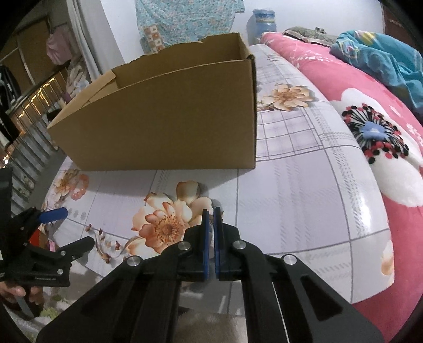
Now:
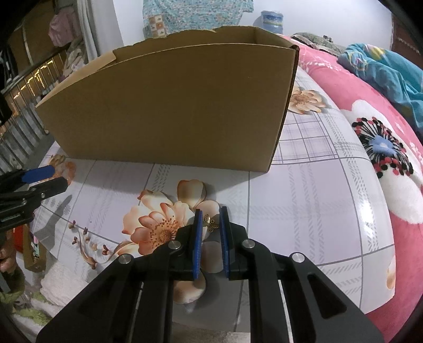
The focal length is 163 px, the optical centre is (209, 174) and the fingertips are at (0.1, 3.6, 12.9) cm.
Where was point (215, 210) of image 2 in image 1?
[208, 204]
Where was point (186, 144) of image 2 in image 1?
[179, 151]
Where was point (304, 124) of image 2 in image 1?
[290, 120]
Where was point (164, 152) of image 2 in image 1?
[163, 159]
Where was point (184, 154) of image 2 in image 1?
[179, 159]
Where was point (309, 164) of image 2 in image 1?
[294, 157]
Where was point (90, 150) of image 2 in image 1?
[100, 162]
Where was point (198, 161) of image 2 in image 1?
[192, 164]
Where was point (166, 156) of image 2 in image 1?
[164, 163]
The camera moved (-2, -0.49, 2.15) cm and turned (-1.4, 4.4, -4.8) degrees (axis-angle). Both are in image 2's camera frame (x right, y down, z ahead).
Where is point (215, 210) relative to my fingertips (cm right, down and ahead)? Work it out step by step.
Match in image 1: (208, 204)
Lens distortion: small
Corrected for the turn = (208, 204) rotated by (1.4, -4.4, 4.8) degrees = (193, 199)
Parallax in x = 193 - 215 = -22 px
Pixels from centre = 193 - 209 = -16 px
Depth = (focal length * move right - pixels from centre * move ahead) / parallax = (163 * (-2) - (-16) * 2.15) / (-22) = (-326 - (-34.4)) / (-22) = -291.6 / (-22) = 13.3 cm
Right of the camera = (x - centre x) * depth / focal length = (215 - 209) * 13.3 / 163 = 0.5 cm
Down from the camera = (y - centre y) * depth / focal length = (210 - 174) * 13.3 / 163 = 2.9 cm
Offset = (right, down, depth) - fingertips = (0.5, 2.9, 13.3) - (0.1, 3.6, 12.9) = (0.4, -0.7, 0.4) cm
Would the fingertips close on that exact spot? maybe
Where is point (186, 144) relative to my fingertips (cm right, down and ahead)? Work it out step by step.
Match in image 1: (179, 151)
Lens distortion: small
Corrected for the turn = (179, 151) rotated by (1.4, -4.4, 4.8) degrees = (168, 143)
Parallax in x = 168 - 186 = -18 px
Pixels from centre = 168 - 209 = -41 px
Depth = (focal length * move right - pixels from centre * move ahead) / parallax = (163 * (-2) - (-41) * 2.15) / (-18) = (-326 - (-88.15)) / (-18) = -237.85 / (-18) = 13.2 cm
Right of the camera = (x - centre x) * depth / focal length = (186 - 209) * 13.2 / 163 = -1.9 cm
Down from the camera = (y - centre y) * depth / focal length = (144 - 174) * 13.2 / 163 = -2.4 cm
Offset = (right, down, depth) - fingertips = (-1.9, -2.4, 13.2) - (0.1, 3.6, 12.9) = (-2.0, -6.0, 0.3) cm
Would the fingertips close on that exact spot? no
